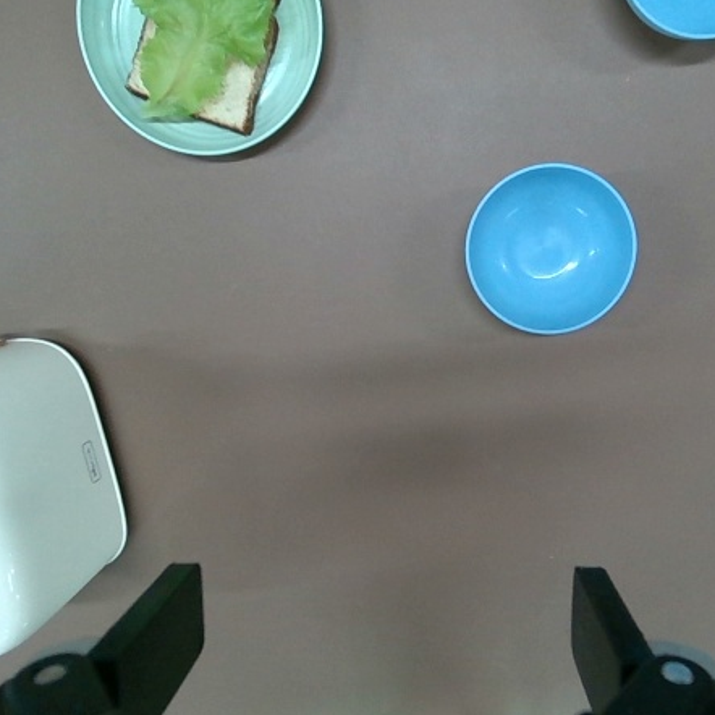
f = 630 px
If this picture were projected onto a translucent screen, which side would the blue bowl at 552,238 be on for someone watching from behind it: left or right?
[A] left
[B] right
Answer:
[A] left
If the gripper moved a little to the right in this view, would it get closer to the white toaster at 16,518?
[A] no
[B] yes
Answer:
[A] no
